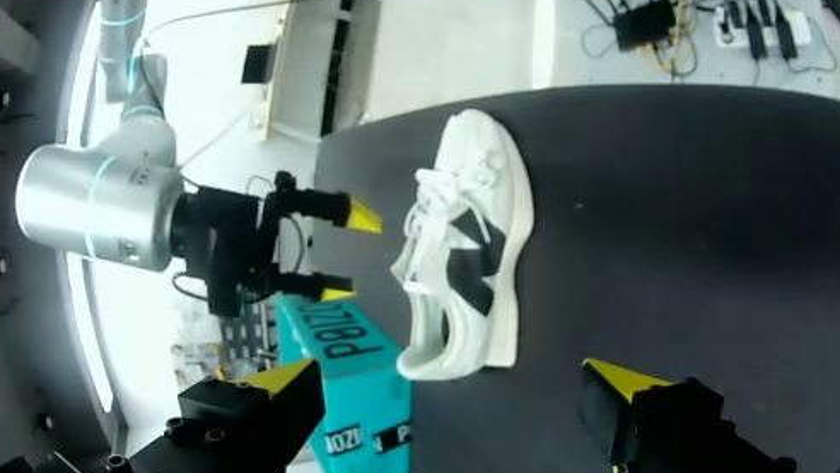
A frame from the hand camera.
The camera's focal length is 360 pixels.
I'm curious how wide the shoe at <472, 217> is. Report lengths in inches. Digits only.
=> 4.4
